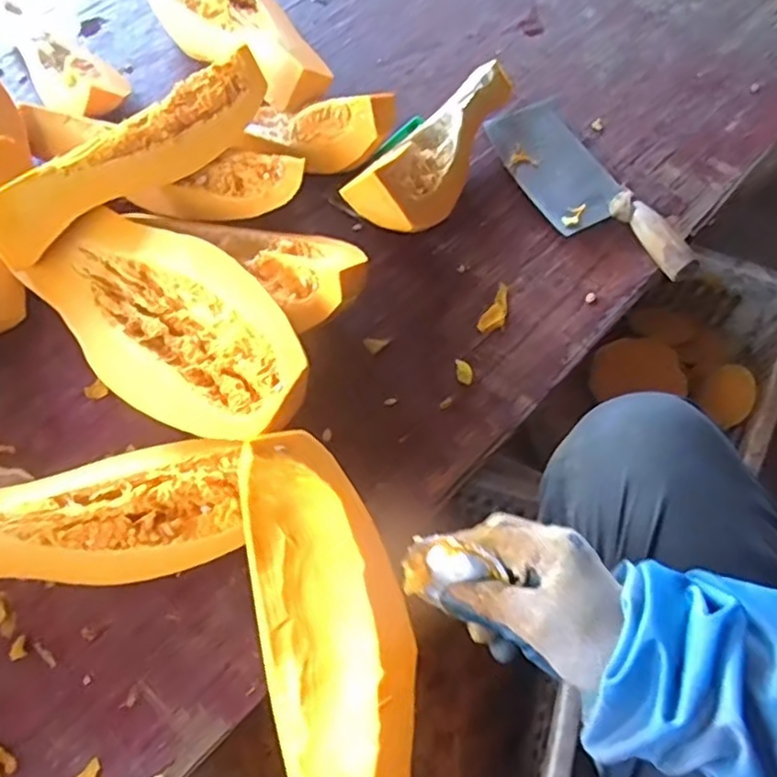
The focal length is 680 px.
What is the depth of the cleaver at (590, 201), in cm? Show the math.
Edges: (512, 111), (672, 281)
Real size: about 24.5 cm
Size in the image = sqrt((672 - 512)^2 + (281 - 111)^2) = 233 px
Distance = focal length * real size / size in the image = 680 * 24.5 / 233 = 71.5 cm
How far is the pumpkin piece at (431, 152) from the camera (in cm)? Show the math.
Edges: (358, 216), (511, 81)
Real size: about 21.2 cm
Size in the image = sqrt((511 - 358)^2 + (216 - 81)^2) = 204 px
Distance = focal length * real size / size in the image = 680 * 21.2 / 204 = 70.7 cm
